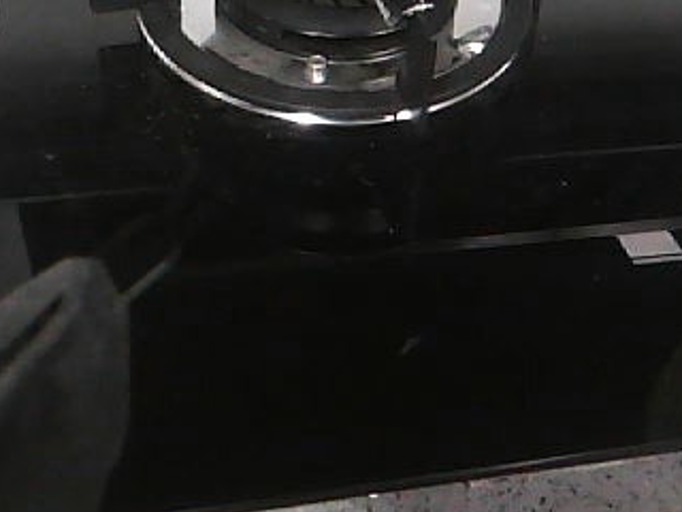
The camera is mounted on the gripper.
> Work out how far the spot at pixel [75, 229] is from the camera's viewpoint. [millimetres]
381
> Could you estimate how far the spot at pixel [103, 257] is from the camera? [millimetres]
372
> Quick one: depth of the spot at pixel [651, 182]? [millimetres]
402
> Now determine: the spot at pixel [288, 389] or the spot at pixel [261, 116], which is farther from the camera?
spot at pixel [261, 116]
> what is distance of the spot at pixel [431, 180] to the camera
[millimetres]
400
